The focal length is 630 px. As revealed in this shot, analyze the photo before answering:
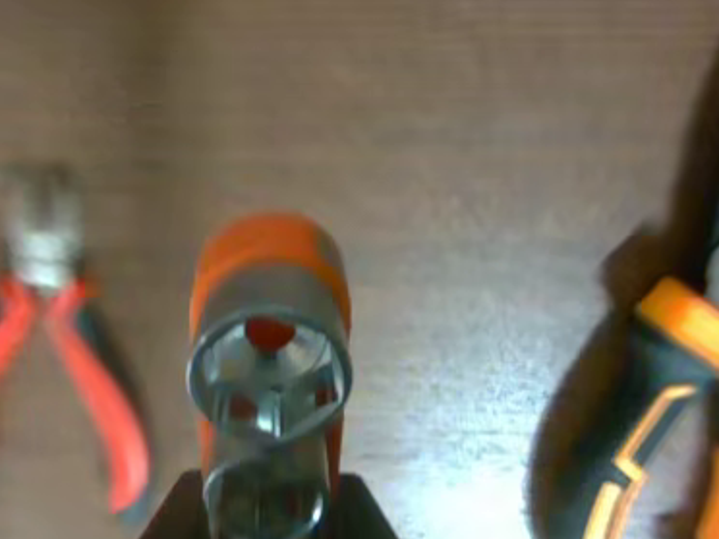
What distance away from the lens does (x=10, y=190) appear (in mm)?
160

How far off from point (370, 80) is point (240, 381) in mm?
112

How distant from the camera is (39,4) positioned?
145 millimetres

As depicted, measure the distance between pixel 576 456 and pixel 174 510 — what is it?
14.5cm

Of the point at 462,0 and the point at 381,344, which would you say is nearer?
the point at 462,0

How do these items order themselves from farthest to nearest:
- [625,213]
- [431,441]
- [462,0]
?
[431,441]
[625,213]
[462,0]

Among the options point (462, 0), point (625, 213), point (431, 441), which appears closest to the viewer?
point (462, 0)

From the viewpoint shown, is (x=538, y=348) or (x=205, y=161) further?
(x=538, y=348)

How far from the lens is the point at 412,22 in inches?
6.04

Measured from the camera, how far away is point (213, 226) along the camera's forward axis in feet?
0.55

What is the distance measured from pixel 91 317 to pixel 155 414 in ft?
0.12

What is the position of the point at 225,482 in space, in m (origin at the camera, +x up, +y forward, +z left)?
(-0.024, 0.068, 0.015)

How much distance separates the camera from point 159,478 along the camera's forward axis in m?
0.20

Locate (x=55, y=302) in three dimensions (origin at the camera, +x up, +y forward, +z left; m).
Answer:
(-0.009, 0.160, 0.083)

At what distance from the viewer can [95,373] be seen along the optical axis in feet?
0.55

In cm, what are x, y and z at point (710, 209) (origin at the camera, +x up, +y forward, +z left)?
(1.5, 17.2, -8.7)

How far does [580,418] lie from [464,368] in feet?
0.13

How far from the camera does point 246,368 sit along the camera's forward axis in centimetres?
6.3

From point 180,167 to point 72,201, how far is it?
3.1 cm

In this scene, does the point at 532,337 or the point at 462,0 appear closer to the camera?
the point at 462,0

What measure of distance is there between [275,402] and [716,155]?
14.9cm

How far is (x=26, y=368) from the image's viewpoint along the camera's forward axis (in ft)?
0.59

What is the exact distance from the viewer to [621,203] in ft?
0.57
